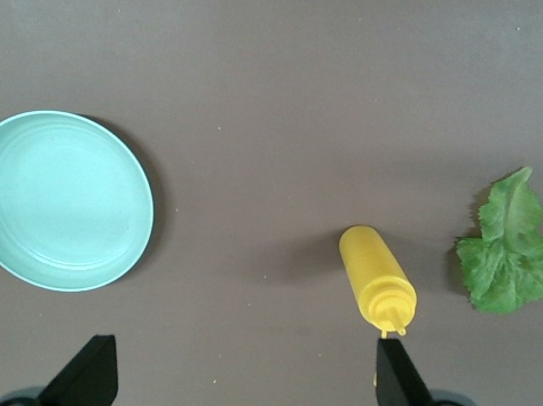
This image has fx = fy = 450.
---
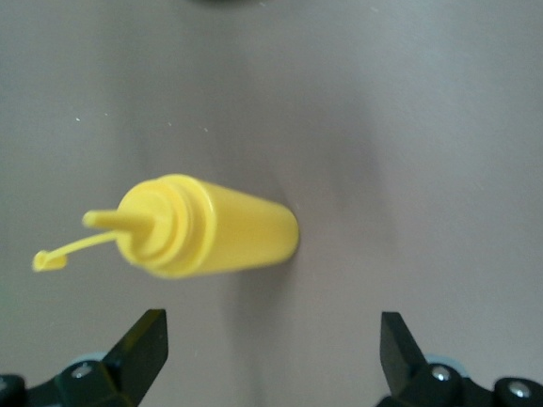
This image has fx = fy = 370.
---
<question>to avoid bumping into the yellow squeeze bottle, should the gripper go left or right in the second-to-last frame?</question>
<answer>left</answer>
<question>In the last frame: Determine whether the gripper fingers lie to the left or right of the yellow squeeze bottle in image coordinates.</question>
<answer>right</answer>
